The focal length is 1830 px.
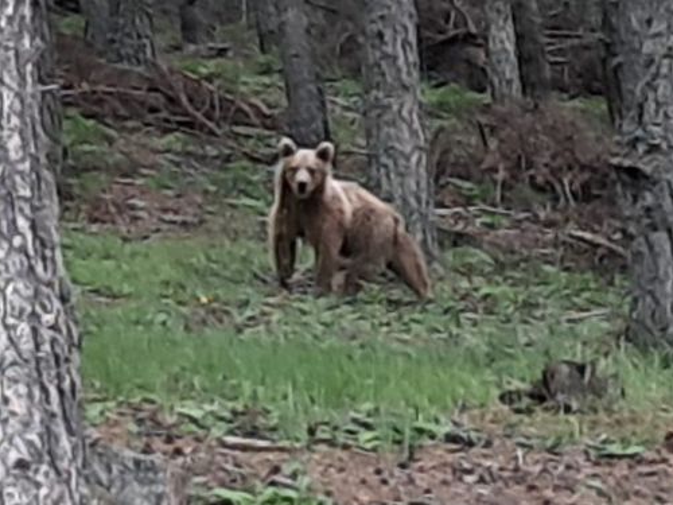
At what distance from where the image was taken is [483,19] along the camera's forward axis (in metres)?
27.5

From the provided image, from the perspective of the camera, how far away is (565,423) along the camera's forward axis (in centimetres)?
805

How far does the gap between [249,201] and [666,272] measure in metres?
9.14

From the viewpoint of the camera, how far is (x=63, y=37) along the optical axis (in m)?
25.9

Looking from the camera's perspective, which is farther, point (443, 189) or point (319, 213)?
point (443, 189)

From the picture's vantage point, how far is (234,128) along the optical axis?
74.7 ft

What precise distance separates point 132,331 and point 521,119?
11.5 meters

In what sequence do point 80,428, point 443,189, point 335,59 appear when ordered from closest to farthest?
point 80,428
point 443,189
point 335,59

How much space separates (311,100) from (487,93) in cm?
568

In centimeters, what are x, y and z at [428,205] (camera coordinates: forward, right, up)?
(1615, 81, 42)

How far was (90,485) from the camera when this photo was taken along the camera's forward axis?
17.1 ft

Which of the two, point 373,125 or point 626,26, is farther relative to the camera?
point 373,125

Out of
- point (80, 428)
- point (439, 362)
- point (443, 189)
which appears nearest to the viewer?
point (80, 428)

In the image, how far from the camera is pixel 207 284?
45.8ft

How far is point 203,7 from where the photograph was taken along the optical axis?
3417 centimetres

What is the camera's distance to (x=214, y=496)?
6.23 m

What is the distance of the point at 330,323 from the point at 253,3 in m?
22.5

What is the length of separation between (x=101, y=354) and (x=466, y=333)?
350 centimetres

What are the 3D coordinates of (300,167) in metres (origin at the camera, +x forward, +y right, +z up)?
(14.64, -0.28, 0.68)

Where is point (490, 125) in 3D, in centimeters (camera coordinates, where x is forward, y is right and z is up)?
(2182, 184, 151)

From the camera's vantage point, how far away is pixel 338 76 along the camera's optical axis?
28269mm

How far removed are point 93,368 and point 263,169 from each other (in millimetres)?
12165

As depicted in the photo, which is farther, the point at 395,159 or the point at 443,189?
the point at 443,189
